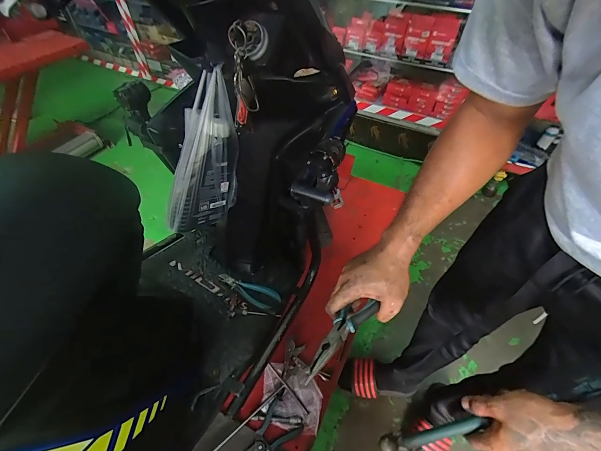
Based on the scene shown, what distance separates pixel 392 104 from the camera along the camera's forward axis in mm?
1609

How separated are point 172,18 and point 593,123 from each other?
0.609m

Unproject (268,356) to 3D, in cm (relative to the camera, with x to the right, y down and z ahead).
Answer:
(-6.9, 28.5, 63.6)

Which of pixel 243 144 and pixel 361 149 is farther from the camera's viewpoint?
pixel 361 149

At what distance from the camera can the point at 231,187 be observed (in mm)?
647

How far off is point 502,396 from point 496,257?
25.4 centimetres

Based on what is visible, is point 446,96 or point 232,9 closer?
point 232,9

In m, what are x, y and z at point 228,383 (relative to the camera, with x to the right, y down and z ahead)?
(-0.144, 0.313, 0.582)

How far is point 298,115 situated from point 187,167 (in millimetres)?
232

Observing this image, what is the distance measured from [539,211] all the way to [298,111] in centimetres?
41.7

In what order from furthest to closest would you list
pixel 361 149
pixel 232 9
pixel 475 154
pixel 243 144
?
pixel 361 149, pixel 243 144, pixel 232 9, pixel 475 154

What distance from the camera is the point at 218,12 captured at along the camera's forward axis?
1.491ft

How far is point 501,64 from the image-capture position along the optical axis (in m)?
0.292

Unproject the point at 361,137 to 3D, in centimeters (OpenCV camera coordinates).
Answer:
(36.6, -53.0, 177.0)

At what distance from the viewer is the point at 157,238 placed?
1.428 m

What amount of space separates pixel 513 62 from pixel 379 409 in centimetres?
101.1

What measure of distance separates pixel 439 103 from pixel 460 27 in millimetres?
329

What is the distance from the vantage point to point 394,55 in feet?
4.773

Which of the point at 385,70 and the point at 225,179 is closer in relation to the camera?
the point at 225,179

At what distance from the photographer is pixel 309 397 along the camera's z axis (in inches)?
31.96

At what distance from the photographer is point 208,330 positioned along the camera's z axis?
0.653m

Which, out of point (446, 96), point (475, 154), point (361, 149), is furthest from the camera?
point (361, 149)

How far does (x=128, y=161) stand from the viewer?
1644 mm
